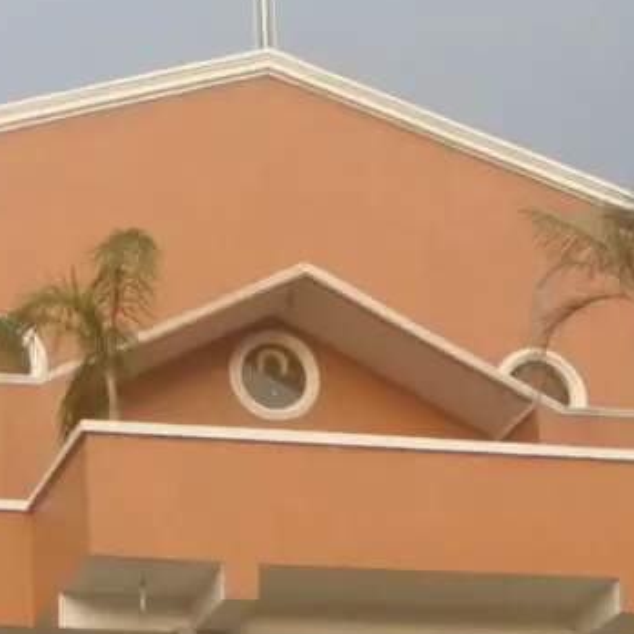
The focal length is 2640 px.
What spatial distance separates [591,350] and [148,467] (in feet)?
22.3

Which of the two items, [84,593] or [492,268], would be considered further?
[492,268]

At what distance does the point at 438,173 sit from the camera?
26653 mm

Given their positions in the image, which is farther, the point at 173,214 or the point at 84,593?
the point at 173,214

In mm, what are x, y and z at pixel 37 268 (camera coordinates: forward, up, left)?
(25043, 458, 2652)

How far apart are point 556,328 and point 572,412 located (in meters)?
1.21

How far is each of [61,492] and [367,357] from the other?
4.02 metres

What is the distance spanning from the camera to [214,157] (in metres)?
26.0

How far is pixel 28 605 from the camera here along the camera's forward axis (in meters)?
21.9

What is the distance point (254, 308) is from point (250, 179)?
9.10 feet

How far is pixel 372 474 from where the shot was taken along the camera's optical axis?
21384mm

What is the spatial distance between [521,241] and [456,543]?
5.81 m

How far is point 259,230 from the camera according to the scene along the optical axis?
25.8m

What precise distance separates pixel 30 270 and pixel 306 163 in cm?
312

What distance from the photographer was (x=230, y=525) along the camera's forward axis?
20.9m

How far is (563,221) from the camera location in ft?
84.7

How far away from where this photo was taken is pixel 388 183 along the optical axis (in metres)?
26.5

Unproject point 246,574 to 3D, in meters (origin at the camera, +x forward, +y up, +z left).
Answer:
(20.88, -2.04, 0.56)

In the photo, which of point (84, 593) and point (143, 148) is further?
point (143, 148)

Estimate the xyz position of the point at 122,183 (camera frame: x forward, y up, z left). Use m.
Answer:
(25.64, 1.30, 1.88)

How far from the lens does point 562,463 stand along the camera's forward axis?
21993 millimetres
